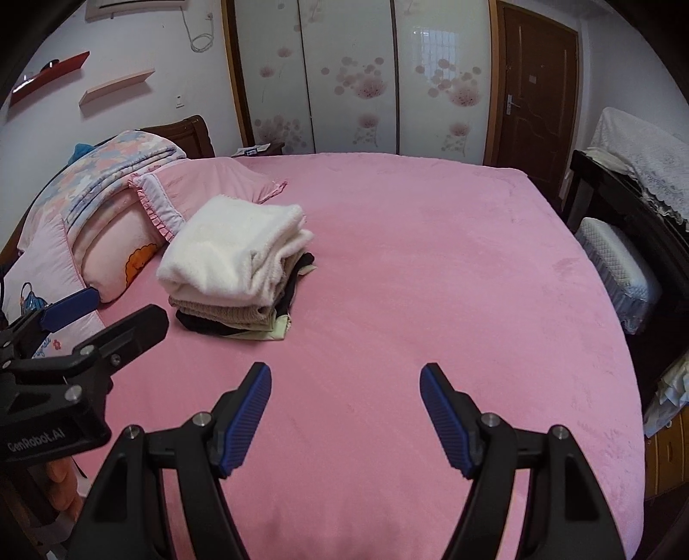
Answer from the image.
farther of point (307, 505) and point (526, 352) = point (526, 352)
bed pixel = (431, 280)
